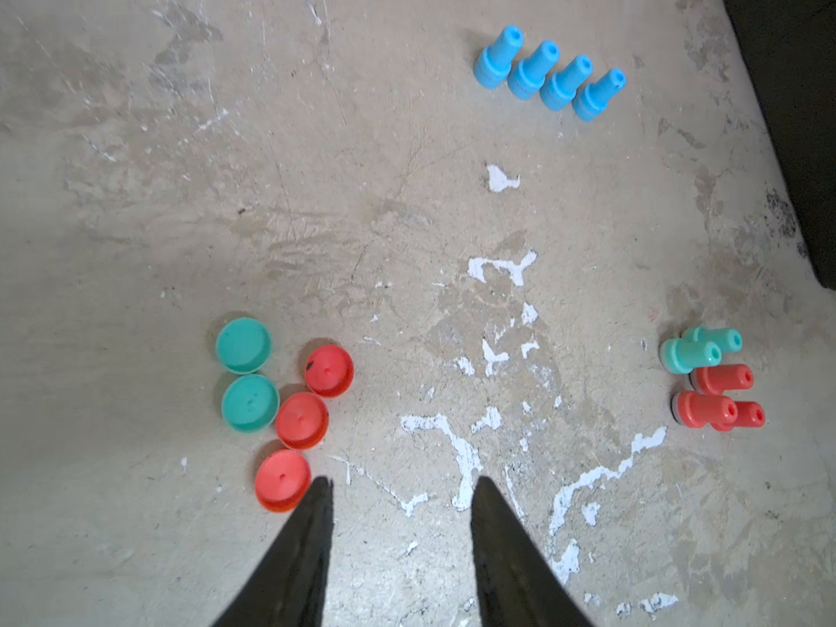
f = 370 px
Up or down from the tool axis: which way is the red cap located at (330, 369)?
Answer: down
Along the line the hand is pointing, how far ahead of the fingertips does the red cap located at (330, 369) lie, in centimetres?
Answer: 10.3 centimetres
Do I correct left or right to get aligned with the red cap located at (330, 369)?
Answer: left
